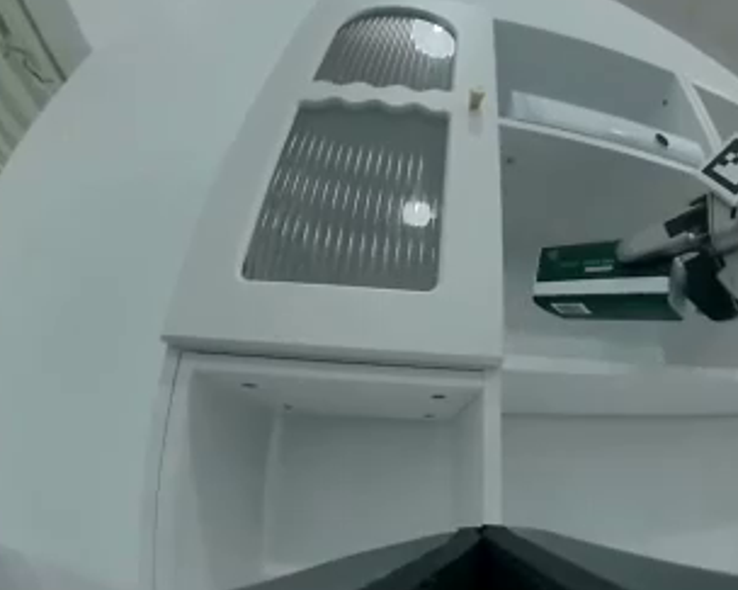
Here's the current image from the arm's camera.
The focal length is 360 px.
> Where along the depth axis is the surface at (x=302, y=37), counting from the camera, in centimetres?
51.4
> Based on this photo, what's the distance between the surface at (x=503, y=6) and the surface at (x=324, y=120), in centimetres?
120.1
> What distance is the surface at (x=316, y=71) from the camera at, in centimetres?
47.1
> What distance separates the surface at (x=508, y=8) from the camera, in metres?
1.102
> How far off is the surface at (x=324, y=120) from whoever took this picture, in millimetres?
428
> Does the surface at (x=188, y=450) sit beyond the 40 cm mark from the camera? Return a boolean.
false
